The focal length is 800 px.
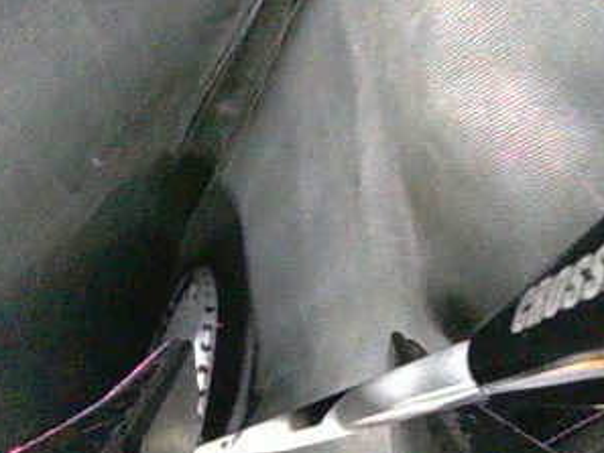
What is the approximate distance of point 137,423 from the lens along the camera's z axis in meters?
0.100

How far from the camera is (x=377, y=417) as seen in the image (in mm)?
119

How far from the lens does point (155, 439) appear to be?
95 millimetres

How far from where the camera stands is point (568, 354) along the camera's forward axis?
8.2 cm

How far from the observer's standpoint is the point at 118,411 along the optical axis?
10.5 cm

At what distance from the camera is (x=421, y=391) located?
0.106 m
